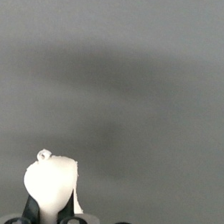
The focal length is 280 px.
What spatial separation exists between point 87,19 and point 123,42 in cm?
3.9

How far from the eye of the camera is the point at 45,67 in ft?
0.843

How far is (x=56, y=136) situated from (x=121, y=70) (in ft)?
0.313

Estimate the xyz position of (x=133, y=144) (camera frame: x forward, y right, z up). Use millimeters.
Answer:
(307, 22, -35)

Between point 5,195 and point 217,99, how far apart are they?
0.254 m

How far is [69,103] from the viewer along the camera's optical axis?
275 mm

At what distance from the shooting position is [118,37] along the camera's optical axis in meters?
0.258

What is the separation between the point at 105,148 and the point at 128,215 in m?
0.101

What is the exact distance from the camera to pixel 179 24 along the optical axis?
0.860 ft

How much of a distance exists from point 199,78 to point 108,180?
0.147m

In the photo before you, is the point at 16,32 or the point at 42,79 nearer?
the point at 16,32

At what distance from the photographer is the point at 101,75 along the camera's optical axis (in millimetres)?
269

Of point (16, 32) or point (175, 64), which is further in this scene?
point (175, 64)

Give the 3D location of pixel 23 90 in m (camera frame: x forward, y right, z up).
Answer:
(0.262, -0.086, 0.021)

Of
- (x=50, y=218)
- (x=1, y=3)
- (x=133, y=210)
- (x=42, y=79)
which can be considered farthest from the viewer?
(x=133, y=210)

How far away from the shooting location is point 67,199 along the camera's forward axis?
140 millimetres

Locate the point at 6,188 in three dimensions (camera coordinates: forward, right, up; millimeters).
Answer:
(305, -120, -88)

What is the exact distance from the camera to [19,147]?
0.286 meters

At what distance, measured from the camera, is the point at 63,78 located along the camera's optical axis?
0.264m

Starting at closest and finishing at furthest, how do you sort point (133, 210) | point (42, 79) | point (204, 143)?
point (42, 79), point (204, 143), point (133, 210)

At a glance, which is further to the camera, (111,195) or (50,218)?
(111,195)

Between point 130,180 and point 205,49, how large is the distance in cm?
16.0

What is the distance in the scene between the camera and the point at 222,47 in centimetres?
27.8
